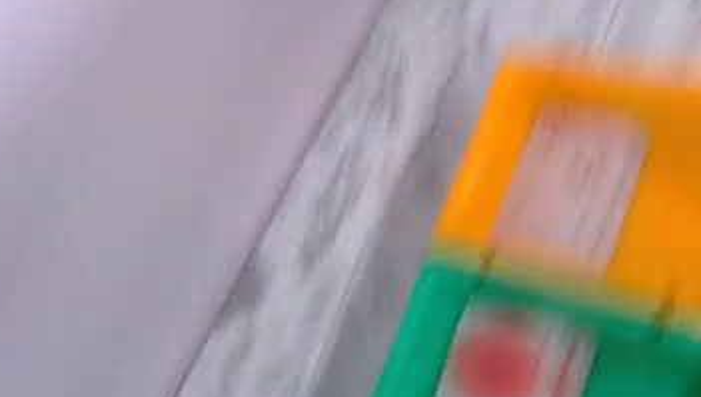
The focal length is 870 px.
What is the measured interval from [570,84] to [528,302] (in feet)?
0.400

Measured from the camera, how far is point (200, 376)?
603 millimetres

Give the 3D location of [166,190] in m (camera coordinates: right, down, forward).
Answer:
(-0.117, -0.006, 0.547)

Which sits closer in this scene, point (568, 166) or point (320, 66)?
point (568, 166)

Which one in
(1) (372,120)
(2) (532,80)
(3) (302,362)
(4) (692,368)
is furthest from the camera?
(1) (372,120)

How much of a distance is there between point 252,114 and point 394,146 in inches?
3.92

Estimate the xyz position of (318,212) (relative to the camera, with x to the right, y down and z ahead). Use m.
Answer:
(-0.023, 0.009, 0.608)

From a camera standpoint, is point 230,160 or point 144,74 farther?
point 230,160

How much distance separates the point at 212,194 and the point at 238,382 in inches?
4.97

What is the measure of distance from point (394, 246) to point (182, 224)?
13.9 centimetres

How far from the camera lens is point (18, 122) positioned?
0.448 metres

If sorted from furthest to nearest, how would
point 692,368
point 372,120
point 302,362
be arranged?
point 372,120 → point 302,362 → point 692,368

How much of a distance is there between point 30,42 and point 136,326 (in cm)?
21.0

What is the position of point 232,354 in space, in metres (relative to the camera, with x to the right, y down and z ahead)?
(-0.081, 0.105, 0.598)

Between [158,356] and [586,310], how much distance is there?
0.295 m

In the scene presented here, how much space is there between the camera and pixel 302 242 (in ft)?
1.984

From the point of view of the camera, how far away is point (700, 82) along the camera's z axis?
1.427ft

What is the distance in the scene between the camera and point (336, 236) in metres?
0.594

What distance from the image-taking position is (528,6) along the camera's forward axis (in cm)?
58.7

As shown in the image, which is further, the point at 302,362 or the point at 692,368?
the point at 302,362

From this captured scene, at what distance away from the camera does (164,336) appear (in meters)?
0.588

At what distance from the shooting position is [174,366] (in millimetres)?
605

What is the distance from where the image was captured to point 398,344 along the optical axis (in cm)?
46.0
